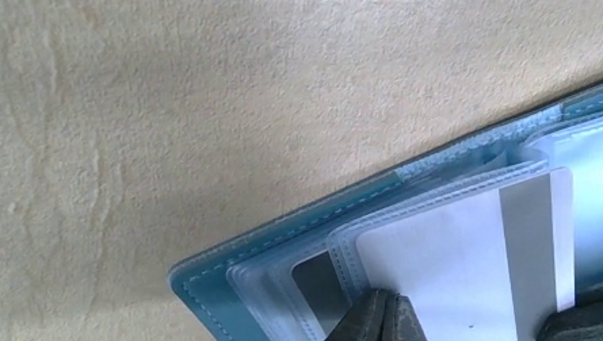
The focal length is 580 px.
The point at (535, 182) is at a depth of 131 millimetres.
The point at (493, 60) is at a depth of 125 millimetres.
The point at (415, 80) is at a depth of 123 millimetres.
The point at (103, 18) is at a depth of 102 millimetres.
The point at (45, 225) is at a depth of 123 millimetres.
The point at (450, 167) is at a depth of 137 millimetres.
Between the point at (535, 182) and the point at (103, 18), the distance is 95 millimetres.
